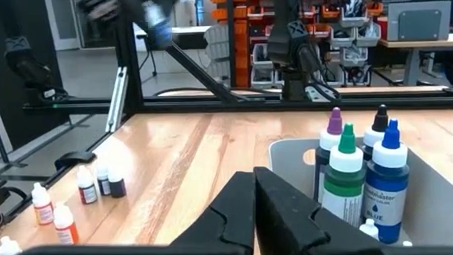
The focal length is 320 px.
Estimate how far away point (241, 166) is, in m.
0.474
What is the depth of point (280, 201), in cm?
7.7
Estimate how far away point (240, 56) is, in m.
2.558
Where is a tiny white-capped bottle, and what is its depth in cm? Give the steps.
Position in the image: (41, 198)
Edges: (37, 183), (47, 224)
Size in pixels = √((47 - 37)² + (224 - 183)²) = 42 px
Real size ≈ 4.9 cm
Distance from the camera = focal length × real size / size in pixels = 320 × 4.9 / 42 = 37.3 cm
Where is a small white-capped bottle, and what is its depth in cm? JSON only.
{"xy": [63, 221], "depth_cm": 32.2}
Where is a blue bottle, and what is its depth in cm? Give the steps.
Position in the image: (387, 168)
Edges: (366, 178), (407, 183)
Size in pixels = √((407 - 366)² + (183 - 178)²) = 41 px
Real size ≈ 3.3 cm
Distance from the camera = focal length × real size / size in pixels = 320 × 3.3 / 41 = 25.8 cm
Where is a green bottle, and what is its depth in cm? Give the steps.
Position in the image: (345, 170)
Edges: (326, 172), (364, 176)
Size in pixels = √((364 - 326)² + (176 - 172)²) = 38 px
Real size ≈ 3.1 cm
Distance from the camera = focal length × real size / size in pixels = 320 × 3.1 / 38 = 26.1 cm
